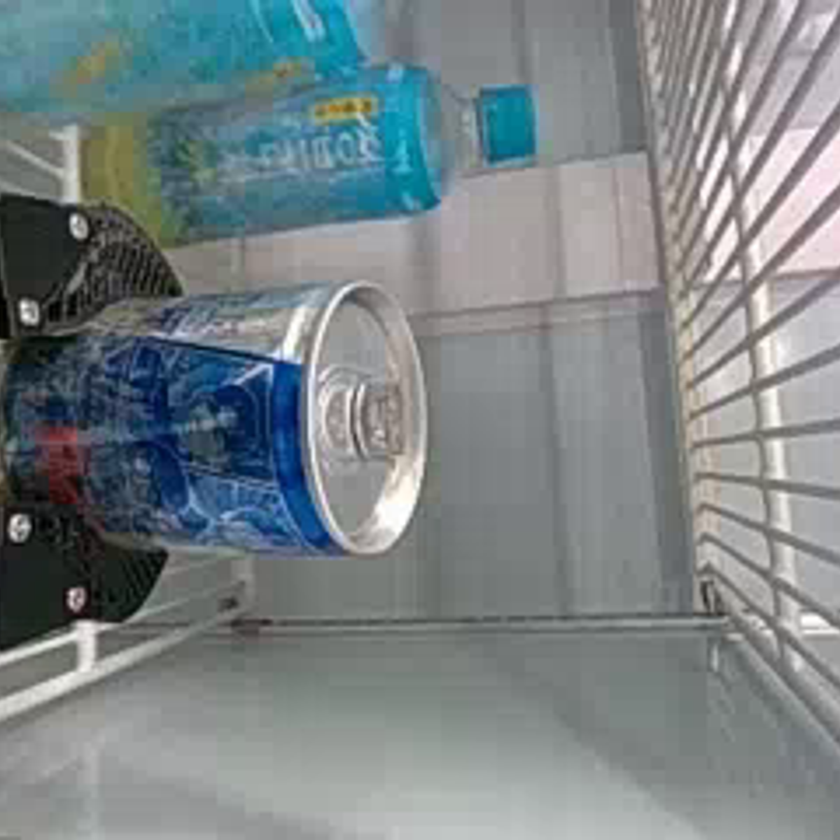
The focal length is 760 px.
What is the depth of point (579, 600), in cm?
45.8
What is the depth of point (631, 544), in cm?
45.4
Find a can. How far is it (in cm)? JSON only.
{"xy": [211, 421], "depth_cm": 13.6}
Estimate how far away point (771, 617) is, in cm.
27.0
